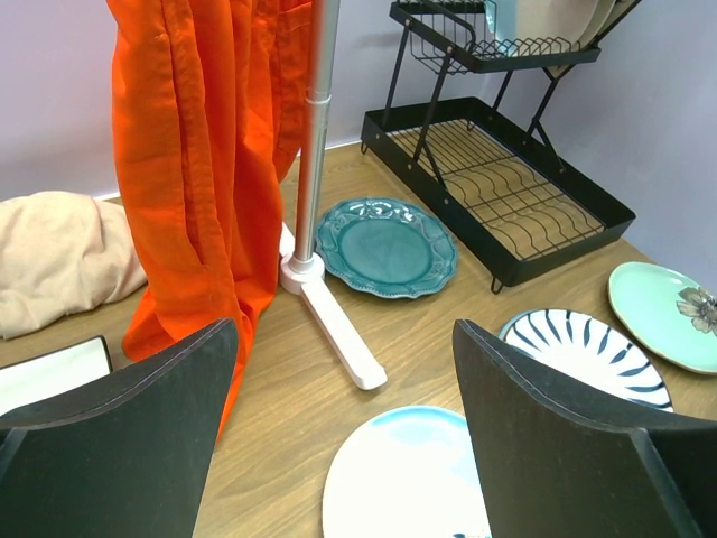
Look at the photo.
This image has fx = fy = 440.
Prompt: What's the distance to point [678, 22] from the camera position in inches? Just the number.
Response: 25.2

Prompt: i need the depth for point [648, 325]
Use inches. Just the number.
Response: 24.3

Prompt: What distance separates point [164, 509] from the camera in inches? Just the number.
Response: 3.7

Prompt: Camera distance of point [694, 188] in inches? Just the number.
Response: 27.0

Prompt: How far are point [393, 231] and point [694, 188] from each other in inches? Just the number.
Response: 19.0

